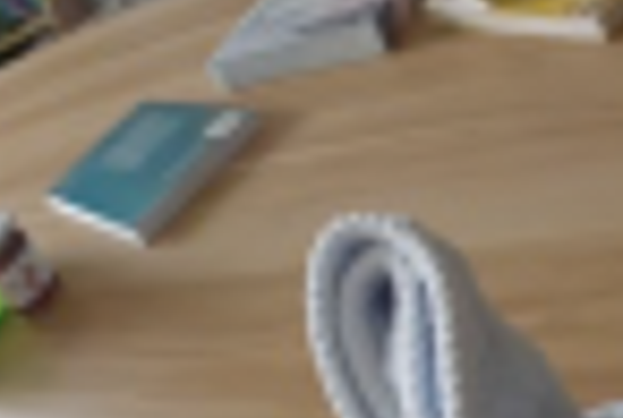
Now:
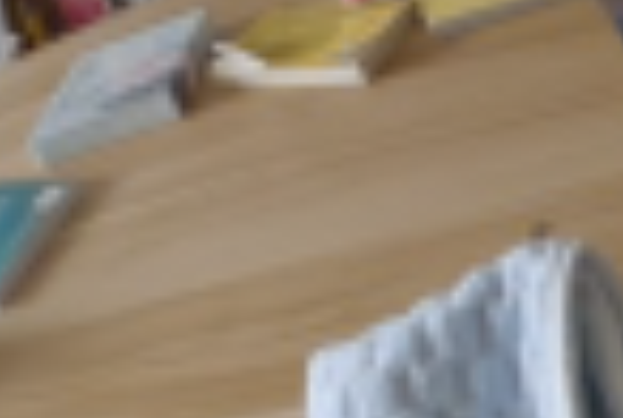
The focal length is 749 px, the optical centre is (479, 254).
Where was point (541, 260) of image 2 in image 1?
moved
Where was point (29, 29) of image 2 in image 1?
out of view
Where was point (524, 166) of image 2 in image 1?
out of view
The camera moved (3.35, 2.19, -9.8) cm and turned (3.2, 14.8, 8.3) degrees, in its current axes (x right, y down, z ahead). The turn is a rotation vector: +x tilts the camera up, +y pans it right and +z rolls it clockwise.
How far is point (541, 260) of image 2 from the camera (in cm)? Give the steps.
Match in image 1: it moved, so can't triangulate
Estimated depth ≈ 34.9 cm
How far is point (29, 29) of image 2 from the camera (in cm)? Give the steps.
Match in image 1: out of view, so can't triangulate
Estimated depth ≈ 200.6 cm
